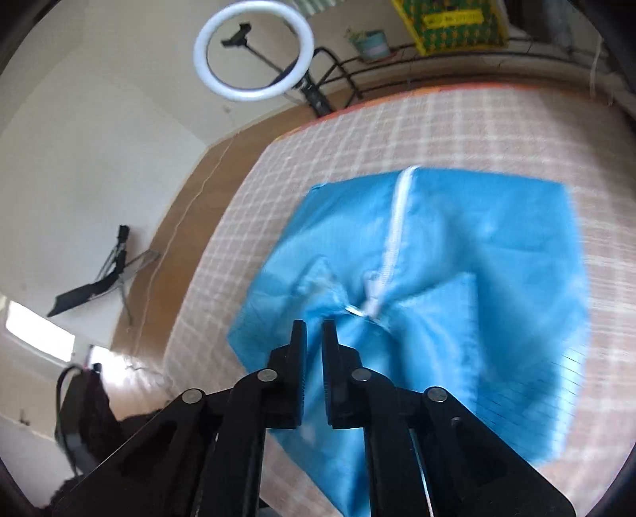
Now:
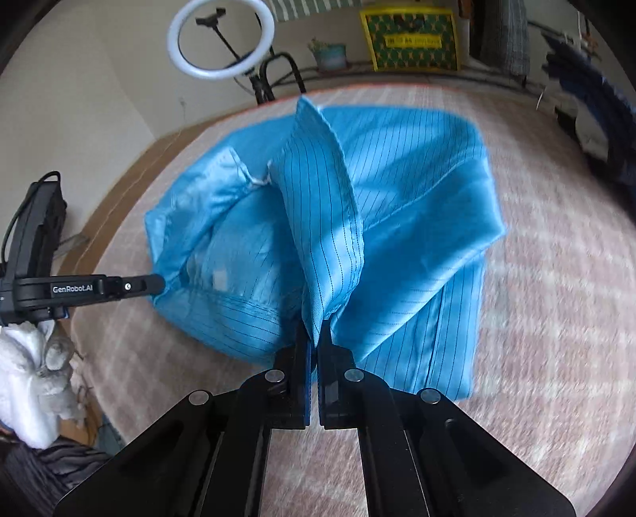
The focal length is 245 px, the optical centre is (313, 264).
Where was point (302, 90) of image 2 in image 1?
[350, 82]
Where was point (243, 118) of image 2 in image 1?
[303, 134]
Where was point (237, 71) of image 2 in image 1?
[283, 88]
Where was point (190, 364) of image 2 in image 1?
hidden
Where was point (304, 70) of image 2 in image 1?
[347, 61]
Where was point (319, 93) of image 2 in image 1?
[378, 100]
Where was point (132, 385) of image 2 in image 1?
hidden
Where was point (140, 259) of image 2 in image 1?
[227, 306]
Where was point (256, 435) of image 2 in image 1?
on the gripper
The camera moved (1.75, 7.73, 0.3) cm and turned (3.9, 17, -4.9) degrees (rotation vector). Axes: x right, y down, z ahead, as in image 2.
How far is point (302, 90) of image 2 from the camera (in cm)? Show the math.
Same point in image 1: (350, 82)
Lens distortion: too large to triangulate
Estimated depth ≈ 107.5 cm
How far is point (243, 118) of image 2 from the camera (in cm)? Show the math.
Same point in image 1: (303, 134)
Lens distortion: too large to triangulate
Estimated depth ≈ 47.1 cm
